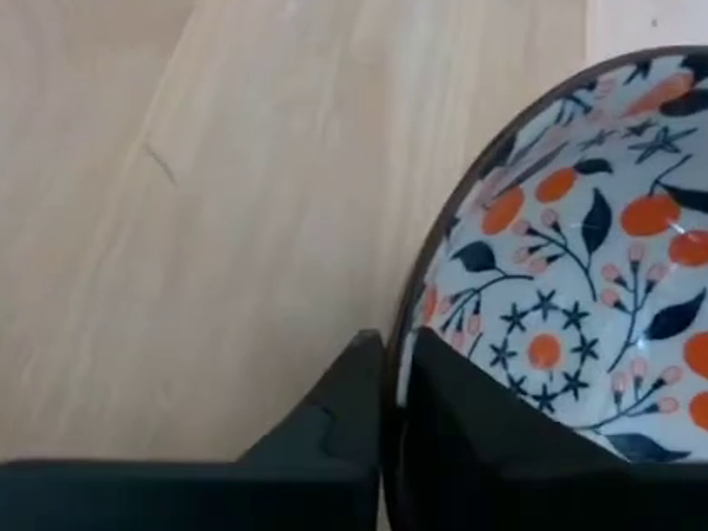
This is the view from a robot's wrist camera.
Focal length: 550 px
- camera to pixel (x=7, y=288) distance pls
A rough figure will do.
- 11 cm
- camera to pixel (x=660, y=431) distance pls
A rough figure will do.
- 14 cm
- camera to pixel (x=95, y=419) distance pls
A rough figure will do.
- 11 cm
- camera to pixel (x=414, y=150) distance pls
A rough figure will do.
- 17 cm
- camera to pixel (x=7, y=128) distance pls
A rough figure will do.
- 12 cm
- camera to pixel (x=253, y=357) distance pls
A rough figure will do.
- 13 cm
